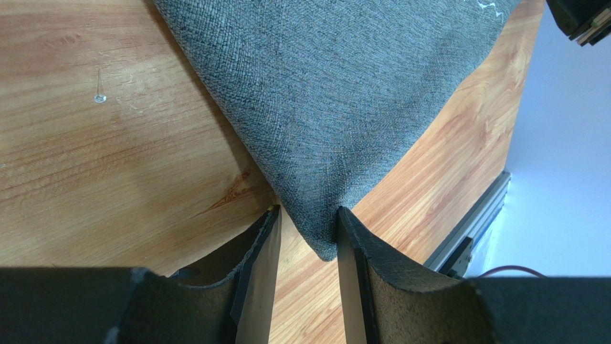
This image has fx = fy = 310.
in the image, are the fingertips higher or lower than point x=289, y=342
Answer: higher
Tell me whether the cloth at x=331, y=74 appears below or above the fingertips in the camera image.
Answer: above
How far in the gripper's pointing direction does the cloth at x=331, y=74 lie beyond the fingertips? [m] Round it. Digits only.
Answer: 0.05
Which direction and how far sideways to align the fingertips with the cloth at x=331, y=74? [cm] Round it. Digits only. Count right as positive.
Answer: +1
